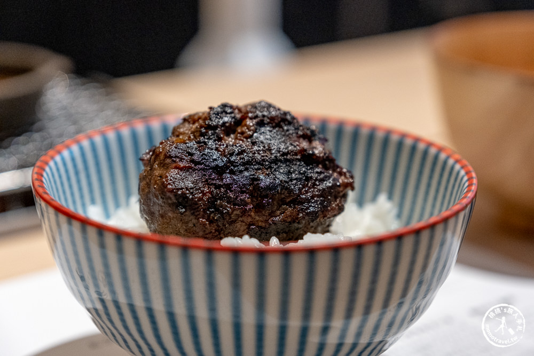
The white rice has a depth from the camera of 26cm.
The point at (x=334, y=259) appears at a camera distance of 20cm.
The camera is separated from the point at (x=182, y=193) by 23cm.
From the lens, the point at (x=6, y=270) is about 31cm away.
